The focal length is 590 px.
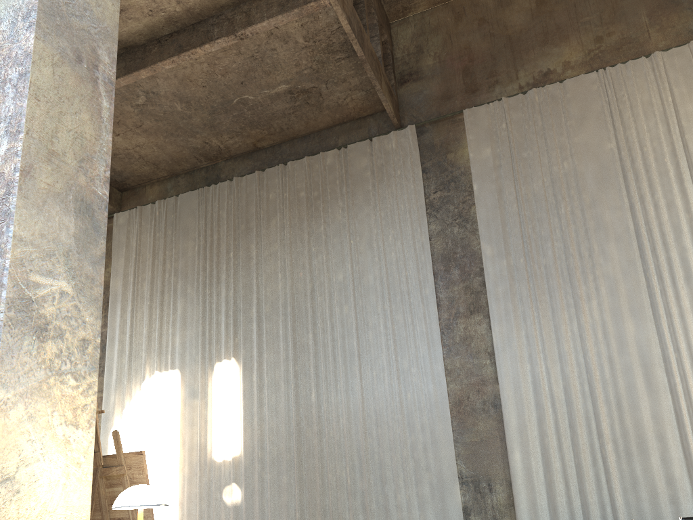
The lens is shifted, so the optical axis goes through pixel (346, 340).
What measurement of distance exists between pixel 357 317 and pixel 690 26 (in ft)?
26.0

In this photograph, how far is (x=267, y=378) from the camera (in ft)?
38.8

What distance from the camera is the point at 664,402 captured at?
360 inches

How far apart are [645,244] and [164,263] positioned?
9.88 metres

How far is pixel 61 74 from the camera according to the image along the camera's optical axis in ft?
10.9

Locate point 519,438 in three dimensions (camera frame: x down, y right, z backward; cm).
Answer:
(162, 286, -983)

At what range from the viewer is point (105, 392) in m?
13.3

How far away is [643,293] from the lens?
9.67 metres

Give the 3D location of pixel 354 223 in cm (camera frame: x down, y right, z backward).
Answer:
(-235, 16, -1200)

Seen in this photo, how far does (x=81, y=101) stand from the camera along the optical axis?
3.44m

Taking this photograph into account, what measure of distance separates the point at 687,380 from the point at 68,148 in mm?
9046

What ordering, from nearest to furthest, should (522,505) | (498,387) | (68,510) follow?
(68,510) < (522,505) < (498,387)

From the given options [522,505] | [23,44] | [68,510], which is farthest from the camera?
[522,505]

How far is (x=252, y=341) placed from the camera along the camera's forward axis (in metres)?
12.2

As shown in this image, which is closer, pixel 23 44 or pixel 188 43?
pixel 23 44

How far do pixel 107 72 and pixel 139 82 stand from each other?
873 centimetres

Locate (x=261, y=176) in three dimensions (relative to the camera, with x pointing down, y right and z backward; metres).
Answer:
(-3.65, -1.89, -13.24)

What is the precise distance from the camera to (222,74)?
1134 centimetres

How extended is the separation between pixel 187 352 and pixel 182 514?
10.9ft

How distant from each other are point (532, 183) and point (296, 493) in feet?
23.4

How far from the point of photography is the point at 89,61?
356 cm

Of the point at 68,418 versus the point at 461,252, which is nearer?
the point at 68,418

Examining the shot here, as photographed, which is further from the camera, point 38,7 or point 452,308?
point 452,308
